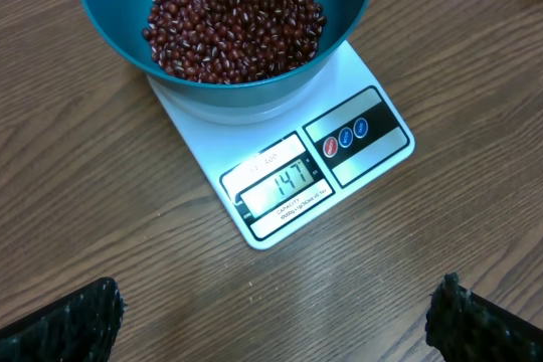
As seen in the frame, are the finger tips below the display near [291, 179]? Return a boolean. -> True.
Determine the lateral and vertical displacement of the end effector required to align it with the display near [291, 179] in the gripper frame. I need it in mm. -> Right 7 mm, then down 32 mm.
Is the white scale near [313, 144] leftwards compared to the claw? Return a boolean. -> False
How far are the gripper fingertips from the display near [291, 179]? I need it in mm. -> 151 mm.
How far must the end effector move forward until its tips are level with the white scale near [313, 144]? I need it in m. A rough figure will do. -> 0.16 m.
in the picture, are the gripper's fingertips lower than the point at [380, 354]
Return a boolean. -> False.
